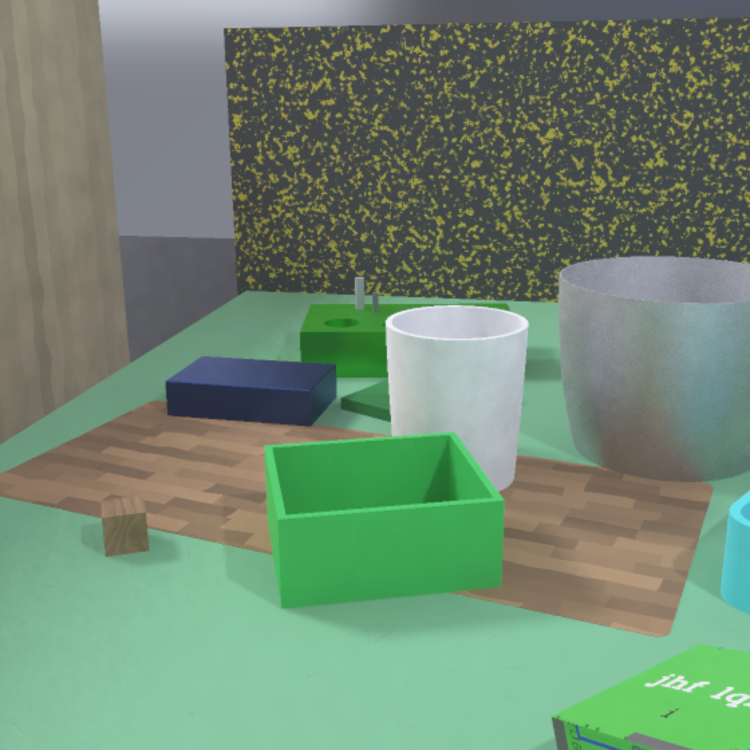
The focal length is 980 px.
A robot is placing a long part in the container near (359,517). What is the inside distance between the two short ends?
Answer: 10.8 cm
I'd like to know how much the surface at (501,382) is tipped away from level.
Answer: 87°
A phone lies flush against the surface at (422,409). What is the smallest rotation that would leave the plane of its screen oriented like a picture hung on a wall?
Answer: 3°
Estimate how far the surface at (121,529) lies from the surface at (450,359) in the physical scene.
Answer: 21.7 cm
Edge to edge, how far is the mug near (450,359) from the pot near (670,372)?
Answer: 3.7 cm
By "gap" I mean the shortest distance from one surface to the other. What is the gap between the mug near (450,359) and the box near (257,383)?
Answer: 8.3 cm
